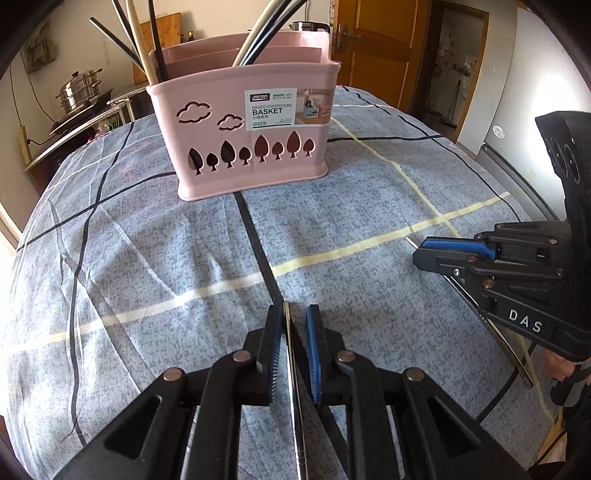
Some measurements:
Prompt: I'm trying to tell which is farther from the camera, point [441, 179] or point [282, 191].
A: point [441, 179]
B: point [282, 191]
Response: A: point [441, 179]

Prompt: Is point [414, 370] more than 40 millimeters from where the picture was taken?
A: Yes
B: No
Response: A: Yes

Prompt: Point [414, 370] to point [309, 428], how far?
A: 63 millimeters
B: 253 millimeters
C: 126 millimeters
Response: A: 63 millimeters

